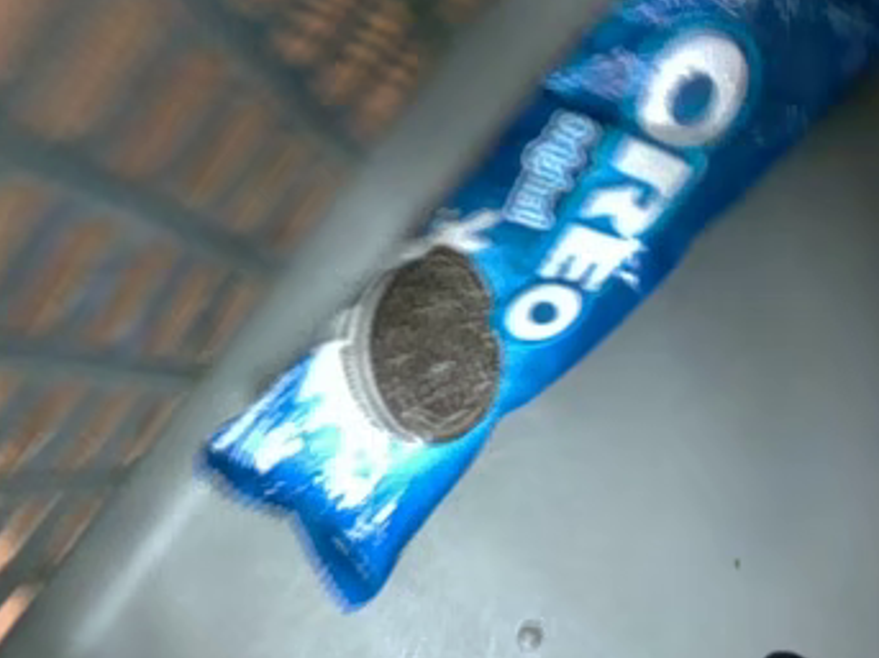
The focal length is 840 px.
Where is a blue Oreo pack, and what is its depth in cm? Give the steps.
Position in the image: (749, 29)
Opposite edges: (487, 157), (636, 301)
Apparent size = sqrt((636 - 487)**2 + (301 - 157)**2) = 207 px
True size ~ 5.2 cm
Distance from the camera = focal length * true size / apparent size = 840 * 5.2 / 207 = 21.1 cm
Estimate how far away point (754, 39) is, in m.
0.196
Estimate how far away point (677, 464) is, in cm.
21.9
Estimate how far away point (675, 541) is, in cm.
22.0
